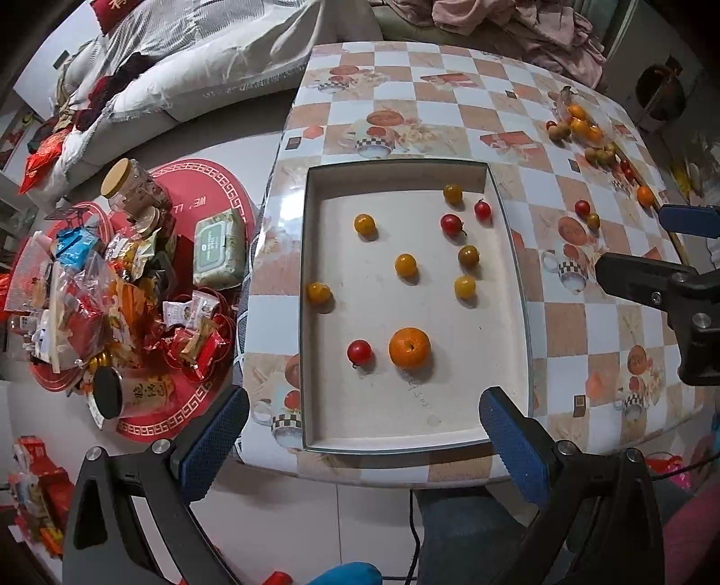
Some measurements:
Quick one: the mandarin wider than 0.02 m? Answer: yep
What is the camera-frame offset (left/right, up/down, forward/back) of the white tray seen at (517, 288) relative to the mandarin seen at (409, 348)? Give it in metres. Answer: right: 0.111, up: 0.053, forward: 0.010
